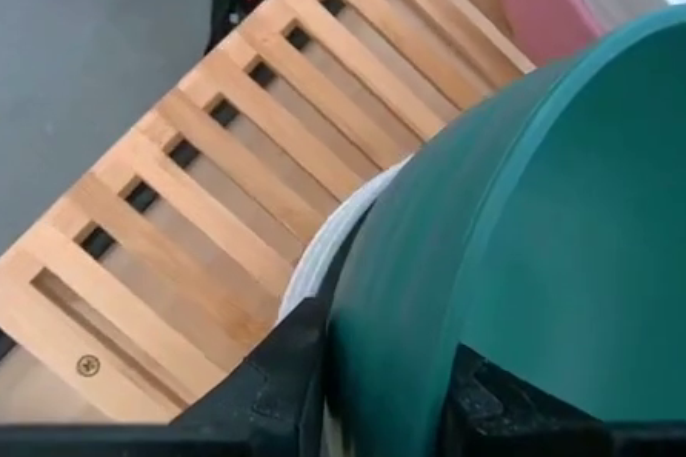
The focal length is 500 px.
1. What left/right and up/down correction puts the pink bowl located at (554,22) dead ahead of the jaws? A rough figure will do. Use a full sentence.
To line the gripper up with the pink bowl located at (554,22), it should move 0.09 m to the right and 0.07 m up.
2. How far in the gripper's pointing direction does the pink bowl located at (554,22) lie beyond the fingertips? A rough figure will do. Use a full sentence.
Moving straight along its axis, the tool tip reaches the level of the pink bowl located at (554,22) after 0.13 m.
